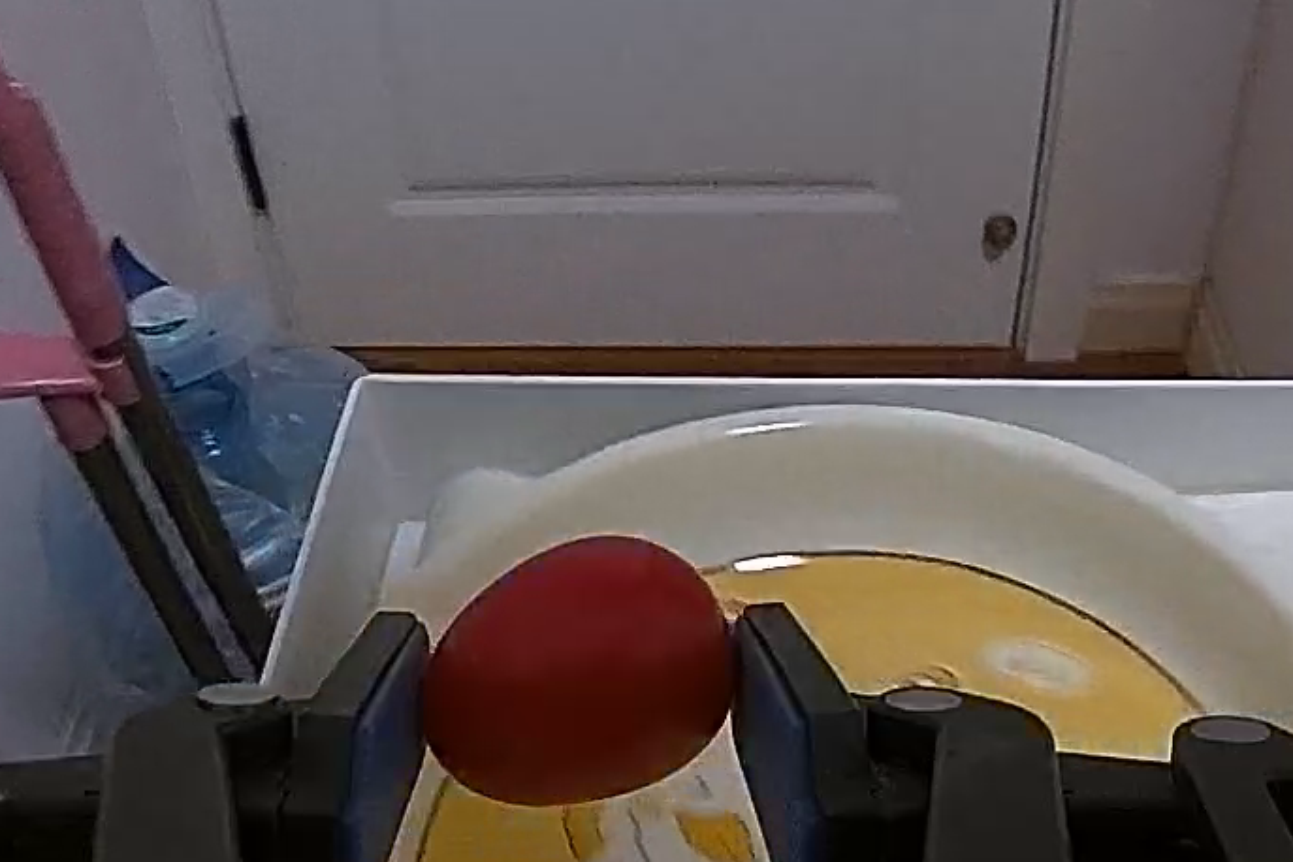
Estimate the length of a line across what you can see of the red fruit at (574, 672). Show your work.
Actual size: about 2.6 cm
Endpoints: (536, 556), (616, 797)
Apparent size = sqrt((616 - 536)^2 + (797 - 556)^2) = 254 px
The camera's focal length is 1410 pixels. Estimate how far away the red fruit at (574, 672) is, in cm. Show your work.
Depth = focal length * actual size / apparent size = 1410 * 2.6 / 254 = 14.4 cm
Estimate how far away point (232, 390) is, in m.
0.845
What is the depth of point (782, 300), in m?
1.413
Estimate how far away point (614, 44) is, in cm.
123.3
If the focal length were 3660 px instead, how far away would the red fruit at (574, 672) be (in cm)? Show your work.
Depth = focal length * actual size / apparent size = 3660 * 2.6 / 254 = 37.5 cm
